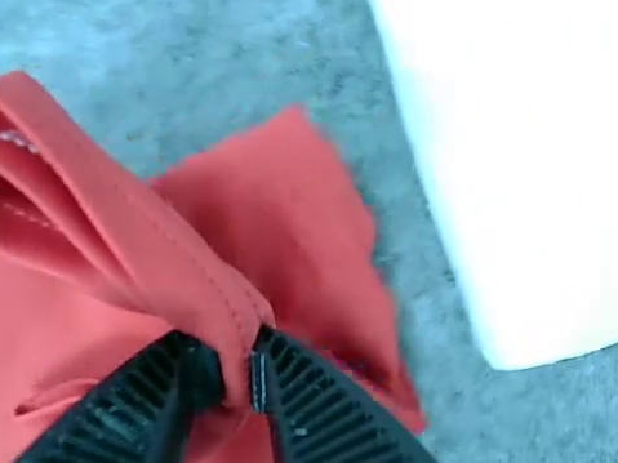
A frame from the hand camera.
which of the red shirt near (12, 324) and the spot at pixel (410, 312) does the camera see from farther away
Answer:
the spot at pixel (410, 312)
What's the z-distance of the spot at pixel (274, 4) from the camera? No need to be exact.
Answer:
0.20 m
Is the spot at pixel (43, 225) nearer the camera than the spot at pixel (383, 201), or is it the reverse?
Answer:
the spot at pixel (43, 225)
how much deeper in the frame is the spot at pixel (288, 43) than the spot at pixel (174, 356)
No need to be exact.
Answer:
0.09 m
